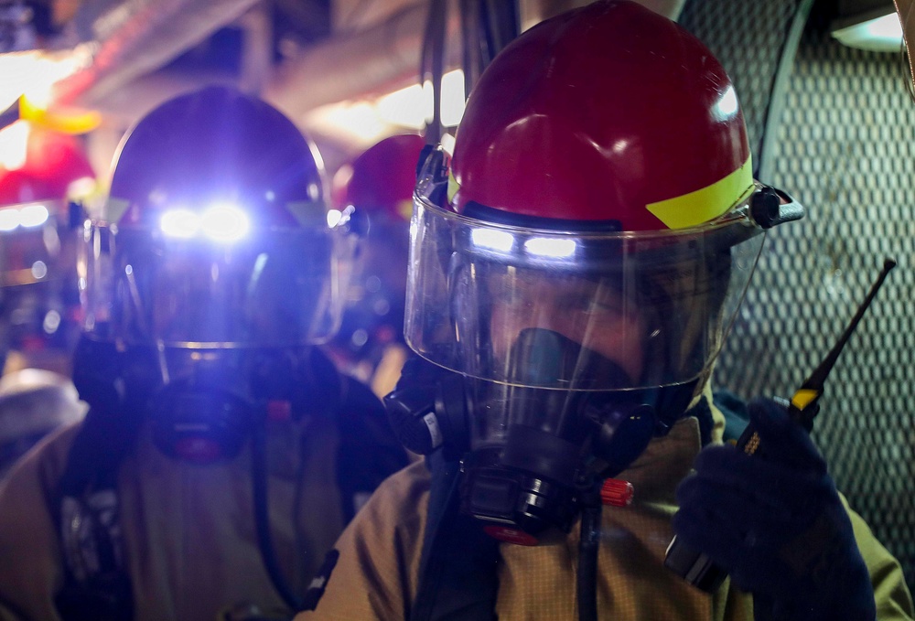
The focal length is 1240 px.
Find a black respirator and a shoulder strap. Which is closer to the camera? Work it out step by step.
Black respirator: at (530, 433), depth ≈ 105.8 cm
Shoulder strap: at (360, 439), depth ≈ 155.8 cm
Comparison: 105.8 < 155.8
Answer: black respirator
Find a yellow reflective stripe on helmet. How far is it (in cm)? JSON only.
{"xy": [705, 200], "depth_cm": 105.9}
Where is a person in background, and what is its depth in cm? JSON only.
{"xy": [377, 258], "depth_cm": 209.1}
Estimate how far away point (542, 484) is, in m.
1.04
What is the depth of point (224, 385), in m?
1.52
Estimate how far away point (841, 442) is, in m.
1.37
